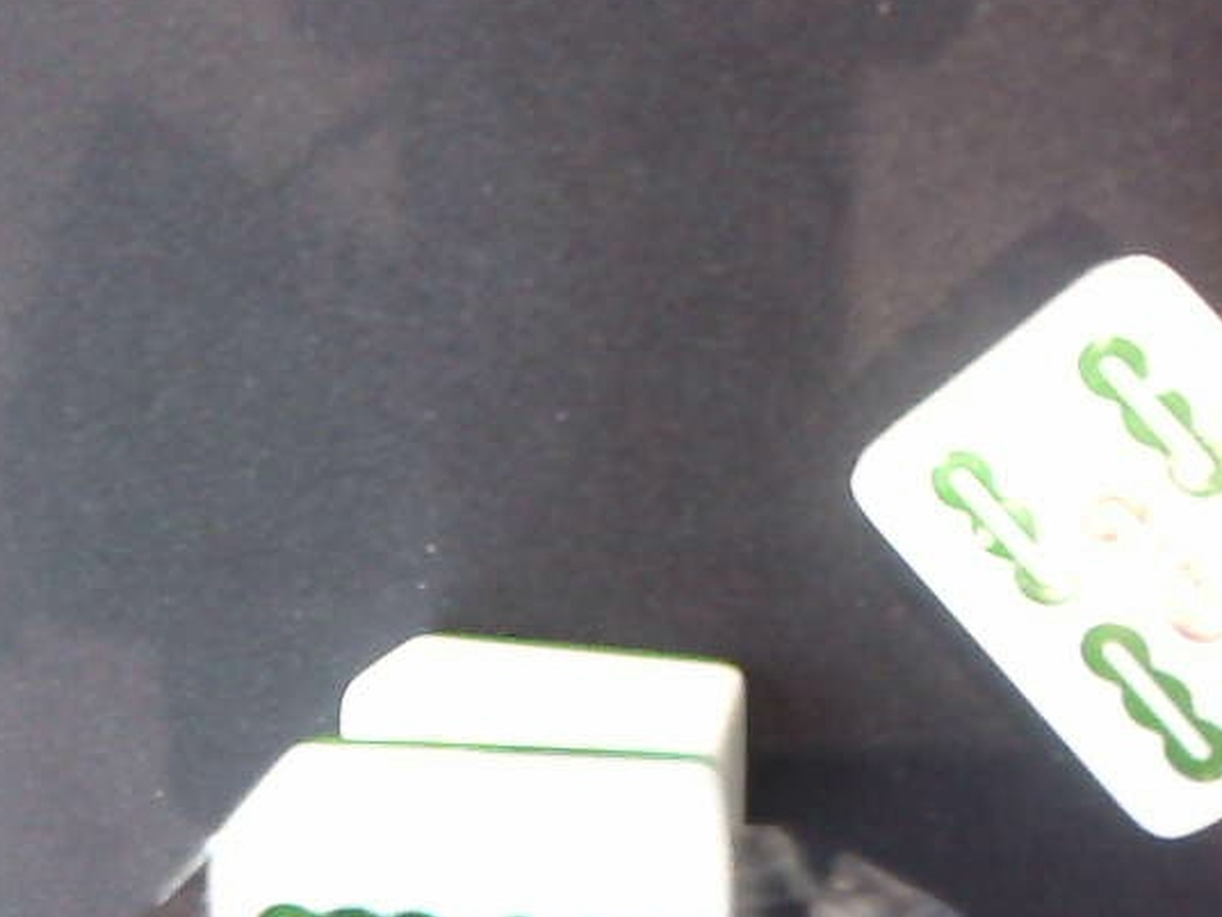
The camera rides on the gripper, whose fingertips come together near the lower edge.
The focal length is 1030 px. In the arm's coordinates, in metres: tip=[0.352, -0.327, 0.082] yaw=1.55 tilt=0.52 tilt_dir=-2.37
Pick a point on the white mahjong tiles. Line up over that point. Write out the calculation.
White mahjong tiles: at (1088, 539)
Spot straight below the gripper: (488, 878)
Gap right in the image ≈ 0.048 m
Gap up in the image ≈ 0.032 m
Image right, in the arm's axes = (cos(yaw), sin(yaw)) = (cos(1.55), sin(1.55)) = (0.021, 1.000)
Image up, in the arm's axes = (-sin(yaw), cos(yaw)) = (-1.000, 0.021)
Move = gap right × image right + gap up × image up = 0.048 × (0.021, 1.000) + 0.032 × (-1.000, 0.021) = (-0.031, 0.049) m
New position = tip + move = (0.352, -0.327) + (-0.031, 0.049) = (0.321, -0.278) m
Distance to move = √((-0.031)² + 0.049²) = 0.058 m
Lined up before moving (within 0.02 m)? 0.058 ≥ 0.02, so no
